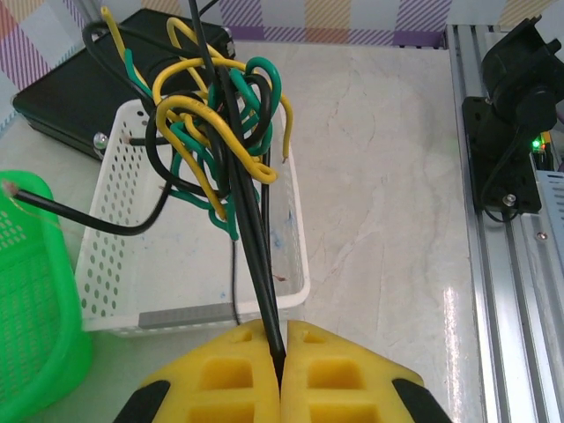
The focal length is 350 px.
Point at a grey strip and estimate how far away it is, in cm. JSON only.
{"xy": [212, 313], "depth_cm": 28.1}
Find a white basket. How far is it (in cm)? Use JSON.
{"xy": [159, 281], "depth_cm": 39.0}
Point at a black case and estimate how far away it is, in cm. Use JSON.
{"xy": [71, 105], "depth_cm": 48.6}
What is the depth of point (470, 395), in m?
0.30
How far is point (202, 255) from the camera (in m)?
0.41
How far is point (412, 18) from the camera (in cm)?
63.8
